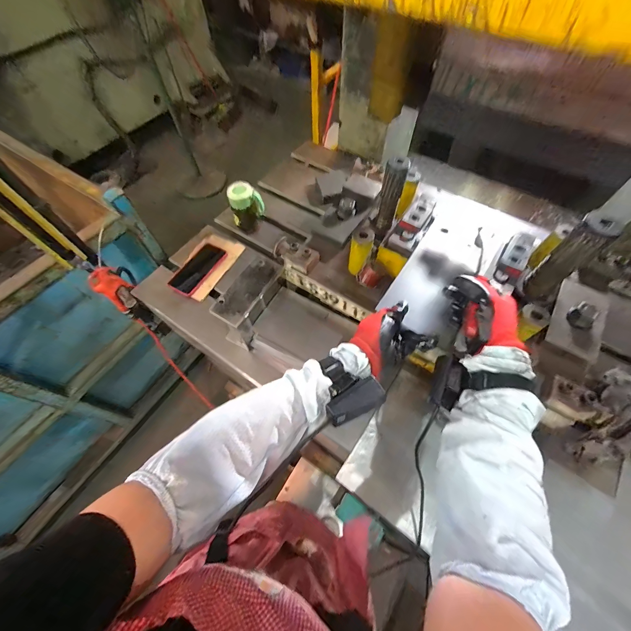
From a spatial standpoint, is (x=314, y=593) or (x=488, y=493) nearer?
(x=488, y=493)

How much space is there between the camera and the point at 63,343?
98.3 cm

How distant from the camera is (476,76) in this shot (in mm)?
298

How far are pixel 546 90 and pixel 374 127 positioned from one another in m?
0.73

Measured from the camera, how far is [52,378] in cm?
100.4

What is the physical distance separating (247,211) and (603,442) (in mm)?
931

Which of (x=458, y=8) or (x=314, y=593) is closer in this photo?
(x=458, y=8)

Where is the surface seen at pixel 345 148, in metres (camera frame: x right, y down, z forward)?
(0.105, -0.574, 1.010)

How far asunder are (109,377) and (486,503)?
1392 millimetres

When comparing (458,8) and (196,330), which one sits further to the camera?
(196,330)

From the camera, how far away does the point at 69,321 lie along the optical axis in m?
0.96

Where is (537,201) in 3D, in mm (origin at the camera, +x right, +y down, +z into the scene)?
(901, -463, 1187)

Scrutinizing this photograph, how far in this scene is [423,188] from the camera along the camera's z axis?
906mm

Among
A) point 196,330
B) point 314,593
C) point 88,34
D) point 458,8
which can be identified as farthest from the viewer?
point 88,34

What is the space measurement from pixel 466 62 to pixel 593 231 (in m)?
0.28

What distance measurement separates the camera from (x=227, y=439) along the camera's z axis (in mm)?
304

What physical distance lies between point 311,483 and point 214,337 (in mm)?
818

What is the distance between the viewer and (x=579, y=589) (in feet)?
1.59

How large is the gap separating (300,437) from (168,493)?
0.15 metres

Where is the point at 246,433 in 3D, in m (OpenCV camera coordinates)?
(-0.074, 0.126, 0.314)

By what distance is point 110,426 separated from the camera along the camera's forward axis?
137.3 cm

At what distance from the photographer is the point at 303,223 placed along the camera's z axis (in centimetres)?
84.0

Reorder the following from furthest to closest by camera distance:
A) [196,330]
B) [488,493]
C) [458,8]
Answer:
[196,330] → [488,493] → [458,8]
